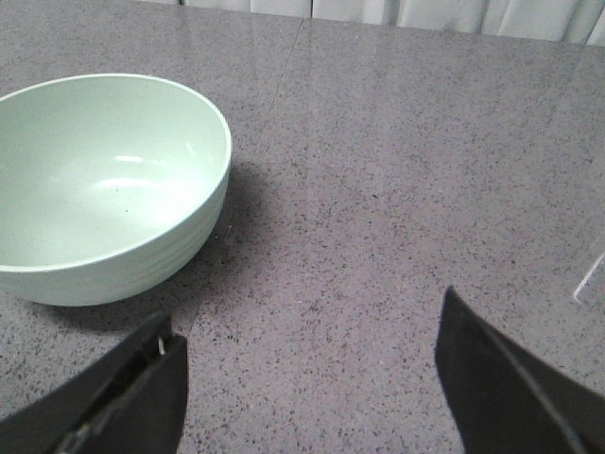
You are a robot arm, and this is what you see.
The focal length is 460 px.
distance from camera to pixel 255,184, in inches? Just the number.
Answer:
17
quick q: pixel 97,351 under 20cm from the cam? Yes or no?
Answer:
No
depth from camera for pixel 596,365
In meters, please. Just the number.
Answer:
0.32
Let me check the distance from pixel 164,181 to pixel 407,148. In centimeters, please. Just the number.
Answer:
24
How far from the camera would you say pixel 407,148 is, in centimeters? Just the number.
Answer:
47
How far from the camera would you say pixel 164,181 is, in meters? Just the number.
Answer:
0.41
